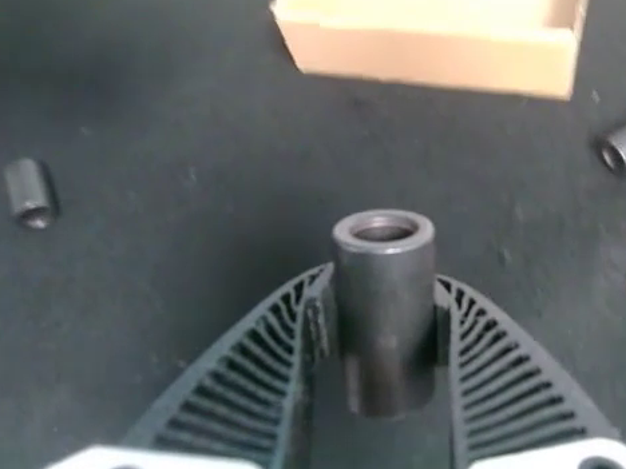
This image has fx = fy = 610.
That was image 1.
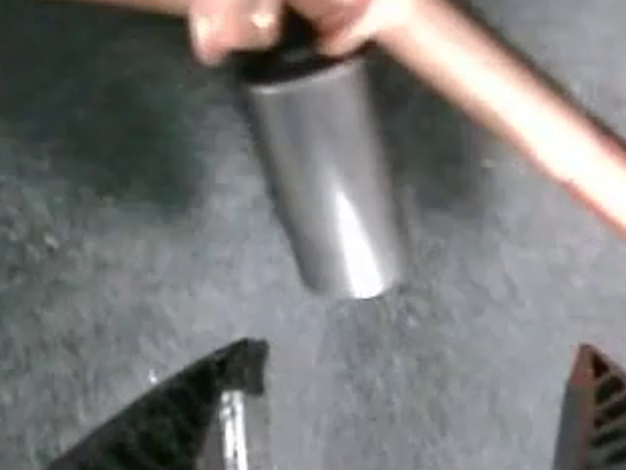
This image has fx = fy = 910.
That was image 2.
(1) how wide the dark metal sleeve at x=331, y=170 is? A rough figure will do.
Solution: 2 centimetres
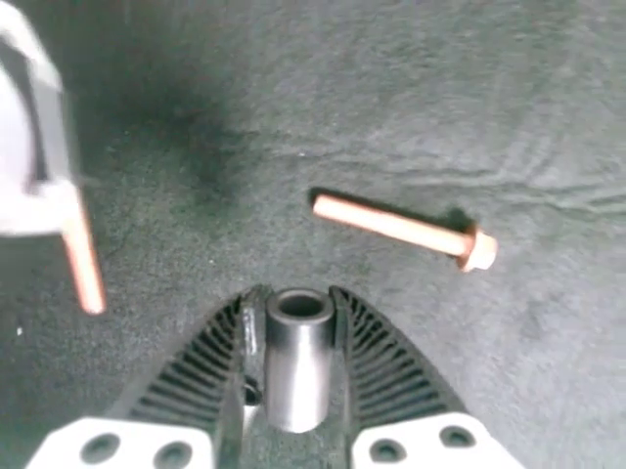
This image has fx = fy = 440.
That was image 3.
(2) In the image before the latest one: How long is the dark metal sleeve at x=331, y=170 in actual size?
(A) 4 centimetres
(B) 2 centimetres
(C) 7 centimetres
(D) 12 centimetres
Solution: (A) 4 centimetres
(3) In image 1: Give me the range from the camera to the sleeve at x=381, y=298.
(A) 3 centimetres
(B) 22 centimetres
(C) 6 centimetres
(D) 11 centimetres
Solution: (D) 11 centimetres
